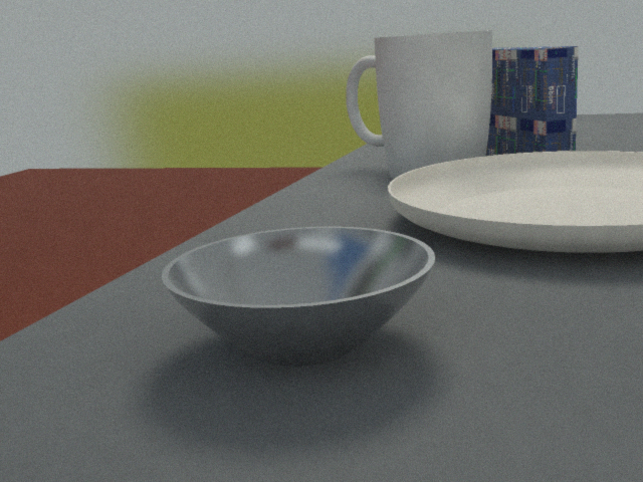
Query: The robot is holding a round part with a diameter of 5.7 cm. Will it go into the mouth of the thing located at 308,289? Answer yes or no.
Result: yes
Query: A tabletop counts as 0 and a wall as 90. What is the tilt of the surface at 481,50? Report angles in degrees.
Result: 90
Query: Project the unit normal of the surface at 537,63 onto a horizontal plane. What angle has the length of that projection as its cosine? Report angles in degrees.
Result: 0
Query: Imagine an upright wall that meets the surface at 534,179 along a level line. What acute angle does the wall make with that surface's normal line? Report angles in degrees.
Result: 21
